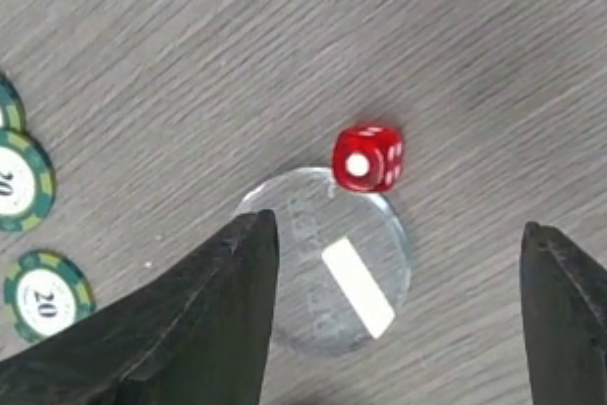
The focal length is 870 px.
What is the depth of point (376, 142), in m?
0.260
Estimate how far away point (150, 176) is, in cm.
30.3
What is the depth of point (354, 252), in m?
0.280
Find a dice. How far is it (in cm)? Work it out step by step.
Pixel: (366, 144)
Endpoints: (332, 158), (400, 158)
Apparent span = 400 - 332 = 68 px
True span: about 2.1 cm
Distance = focal length * true span / apparent span = 870 * 2.1 / 68 = 26.9 cm
